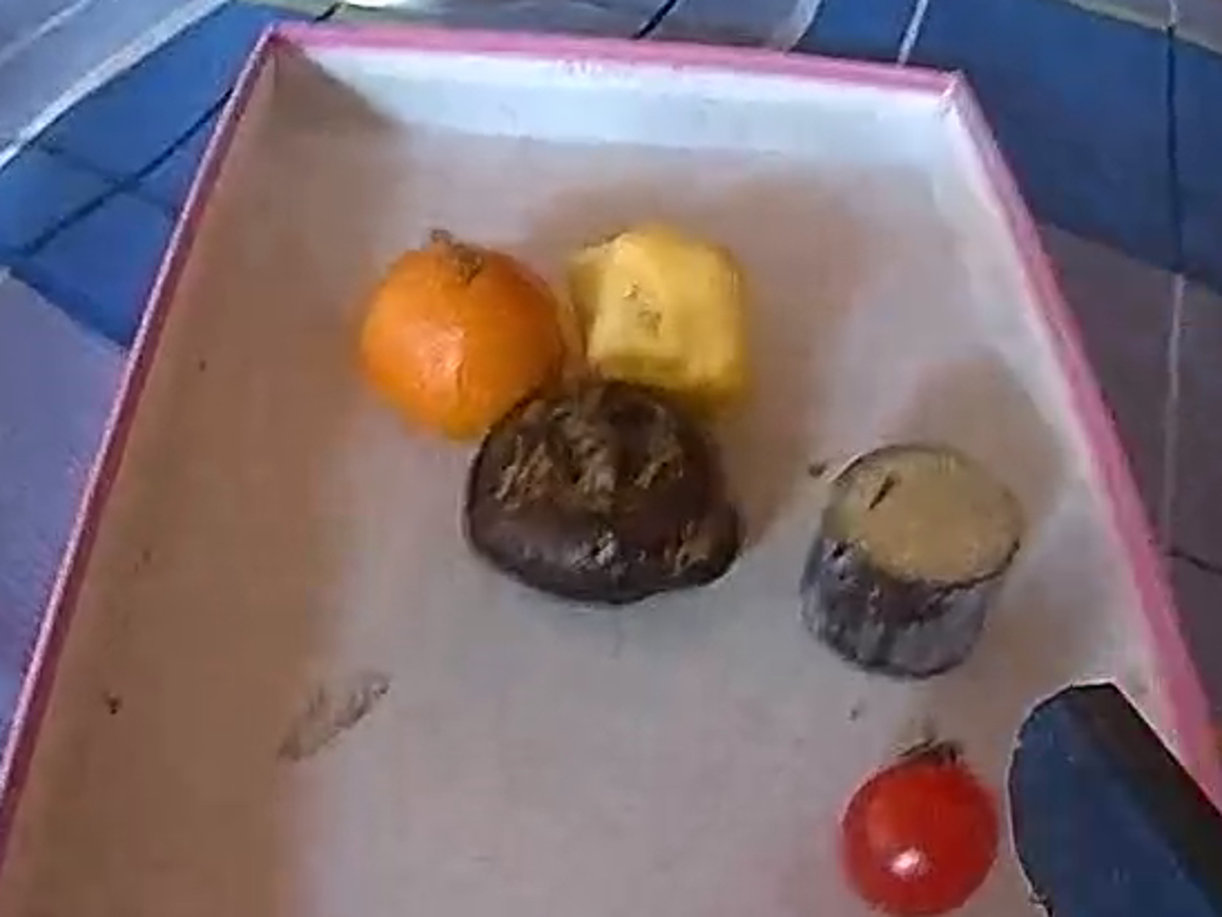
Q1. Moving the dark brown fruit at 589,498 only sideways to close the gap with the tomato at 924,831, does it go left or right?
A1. right

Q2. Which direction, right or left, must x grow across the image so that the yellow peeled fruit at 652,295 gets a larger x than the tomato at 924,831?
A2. left

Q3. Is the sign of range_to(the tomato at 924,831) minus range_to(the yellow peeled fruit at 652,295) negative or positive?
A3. negative

